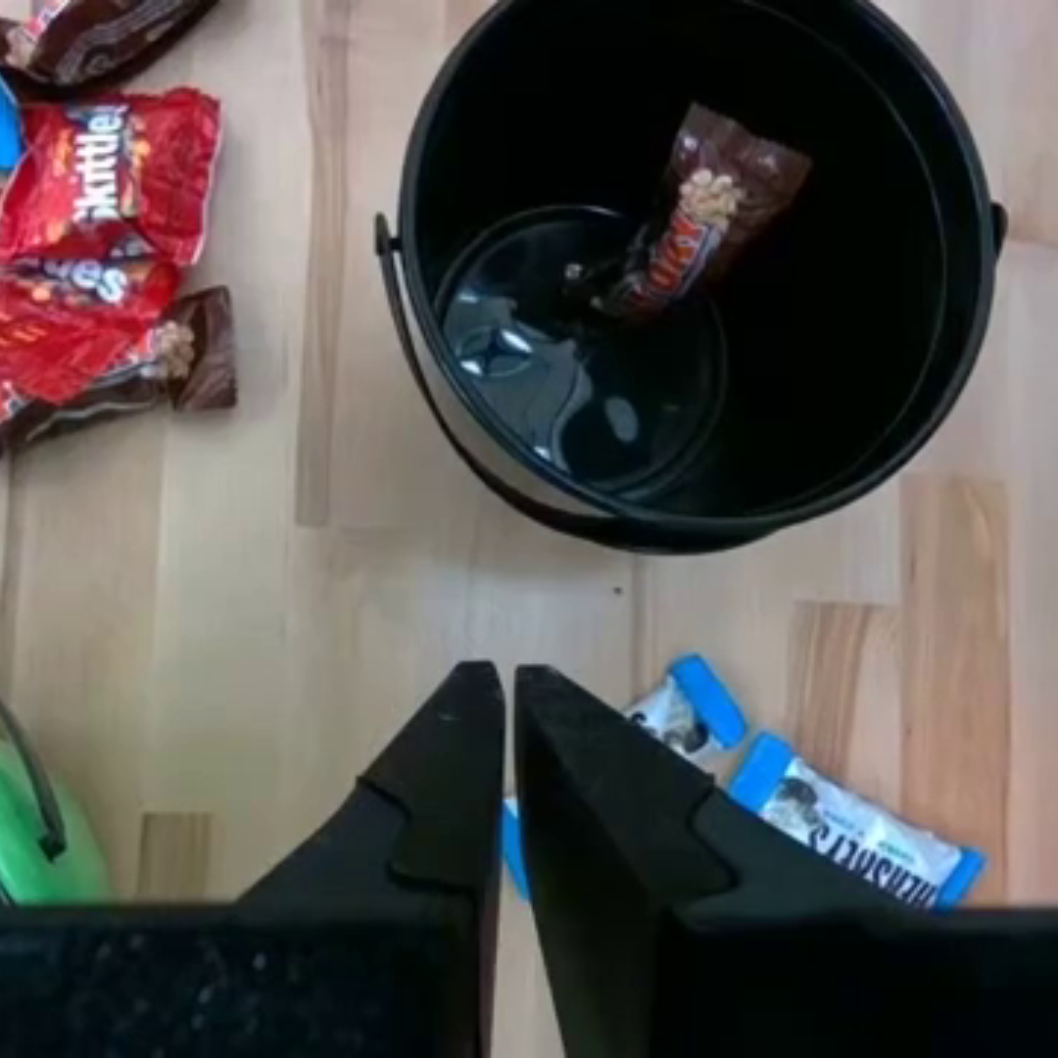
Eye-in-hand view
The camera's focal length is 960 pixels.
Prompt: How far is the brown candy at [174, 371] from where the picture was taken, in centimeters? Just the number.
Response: 30.3

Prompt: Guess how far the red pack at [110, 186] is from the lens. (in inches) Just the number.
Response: 11.7

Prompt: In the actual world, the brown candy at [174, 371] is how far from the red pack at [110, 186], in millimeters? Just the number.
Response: 60

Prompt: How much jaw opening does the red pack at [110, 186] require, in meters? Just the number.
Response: 0.061

